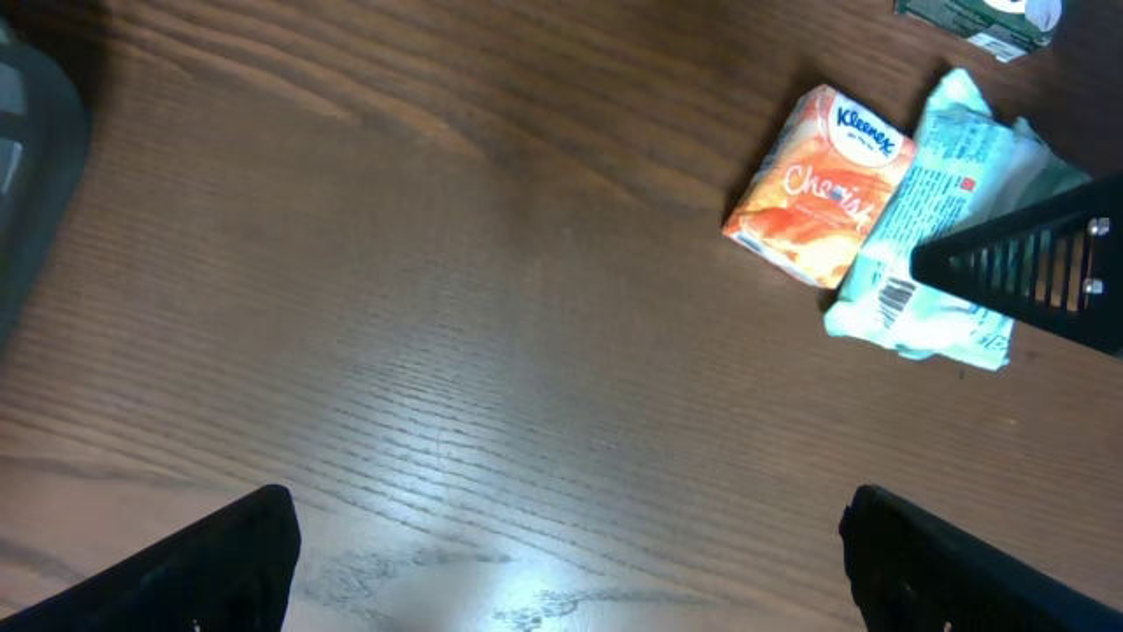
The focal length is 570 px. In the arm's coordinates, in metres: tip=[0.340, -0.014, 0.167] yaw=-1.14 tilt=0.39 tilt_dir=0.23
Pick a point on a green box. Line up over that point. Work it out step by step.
Green box: pixel (1008, 27)
Where the gripper would land: (532, 362)
Gap right in the image ~ 0.208 m
Gap up in the image ~ 0.152 m
Image right, in the arm's axes = (cos(yaw), sin(yaw)) = (cos(-1.14), sin(-1.14)) = (0.418, -0.909)
Image up, in the arm's axes = (-sin(yaw), cos(yaw)) = (0.909, 0.418)
Move = gap right * image right + gap up * image up = 0.208 * (0.418, -0.909) + 0.152 * (0.909, 0.418) = (0.225, -0.126) m
New position = tip + move = (0.340, -0.014) + (0.225, -0.126) = (0.565, -0.140) m
Distance to move = sqrt(0.225**2 + (-0.126)**2) = 0.258 m
Lined up before the move (within 0.02 m)? 0.258 >= 0.02, so no
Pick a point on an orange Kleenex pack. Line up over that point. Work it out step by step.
Orange Kleenex pack: pixel (829, 178)
Where the gripper would land: (532, 362)
Gap right in the image ~ 0.125 m
Gap up in the image ~ 0.083 m
Image right, in the arm's axes = (cos(yaw), sin(yaw)) = (cos(-1.14), sin(-1.14)) = (0.418, -0.909)
Image up, in the arm's axes = (-sin(yaw), cos(yaw)) = (0.909, 0.418)
Move = gap right * image right + gap up * image up = 0.125 * (0.418, -0.909) + 0.083 * (0.909, 0.418) = (0.128, -0.079) m
New position = tip + move = (0.340, -0.014) + (0.128, -0.079) = (0.468, -0.093) m
Distance to move = sqrt(0.128**2 + (-0.079)**2) = 0.150 m
Lined up before the move (within 0.02 m)? 0.150 >= 0.02, so no
